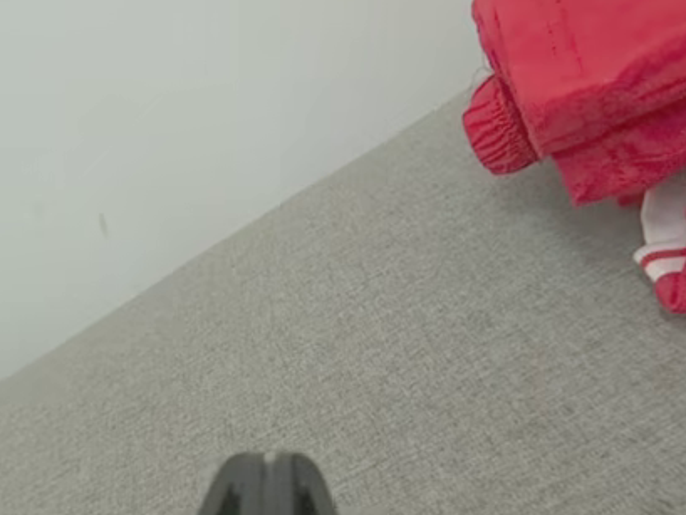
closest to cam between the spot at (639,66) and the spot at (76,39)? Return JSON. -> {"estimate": "spot at (639,66)"}
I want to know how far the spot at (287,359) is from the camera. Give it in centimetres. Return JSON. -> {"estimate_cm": 28.4}
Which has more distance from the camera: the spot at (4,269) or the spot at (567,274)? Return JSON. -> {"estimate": "spot at (4,269)"}
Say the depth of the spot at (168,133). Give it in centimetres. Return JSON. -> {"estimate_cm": 60.0}
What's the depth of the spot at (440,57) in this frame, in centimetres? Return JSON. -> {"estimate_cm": 62.1}
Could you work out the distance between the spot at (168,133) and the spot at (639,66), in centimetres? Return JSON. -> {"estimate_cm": 44.3}
